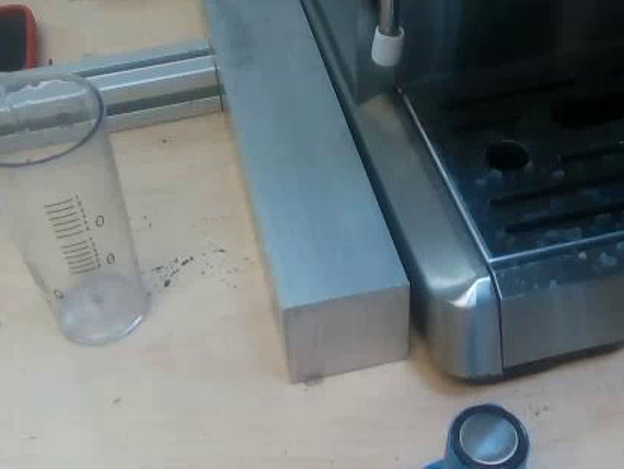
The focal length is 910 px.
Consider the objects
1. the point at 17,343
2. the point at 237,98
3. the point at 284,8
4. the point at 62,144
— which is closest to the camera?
the point at 62,144

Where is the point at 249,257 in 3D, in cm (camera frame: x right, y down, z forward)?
(-2.9, 1.1, 42.9)

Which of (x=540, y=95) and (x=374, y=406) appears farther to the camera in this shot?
(x=540, y=95)

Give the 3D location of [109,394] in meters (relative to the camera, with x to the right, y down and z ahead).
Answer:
(-0.084, 0.067, 0.381)

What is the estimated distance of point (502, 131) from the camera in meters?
0.396

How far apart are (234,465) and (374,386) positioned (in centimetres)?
6.6

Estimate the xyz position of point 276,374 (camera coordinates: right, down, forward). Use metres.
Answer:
(-0.015, 0.059, 0.383)

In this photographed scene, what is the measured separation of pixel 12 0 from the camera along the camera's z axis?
0.582 meters

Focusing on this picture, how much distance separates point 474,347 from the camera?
0.350m

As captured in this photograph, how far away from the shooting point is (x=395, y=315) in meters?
0.360

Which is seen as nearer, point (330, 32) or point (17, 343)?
point (17, 343)

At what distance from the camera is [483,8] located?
15.84 inches

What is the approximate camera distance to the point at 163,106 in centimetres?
49.0

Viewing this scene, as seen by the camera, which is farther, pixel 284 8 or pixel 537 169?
pixel 284 8

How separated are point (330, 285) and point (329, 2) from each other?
16.5cm

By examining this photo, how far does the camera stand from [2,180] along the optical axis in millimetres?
319

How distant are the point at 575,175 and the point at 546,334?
0.224 ft

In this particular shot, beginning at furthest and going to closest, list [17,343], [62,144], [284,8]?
[284,8] > [17,343] > [62,144]

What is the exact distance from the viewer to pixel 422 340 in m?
0.389

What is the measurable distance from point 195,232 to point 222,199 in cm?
2.5

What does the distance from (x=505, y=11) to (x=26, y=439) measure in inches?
10.73

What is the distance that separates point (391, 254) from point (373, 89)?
3.70 inches

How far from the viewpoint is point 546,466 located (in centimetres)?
34.9
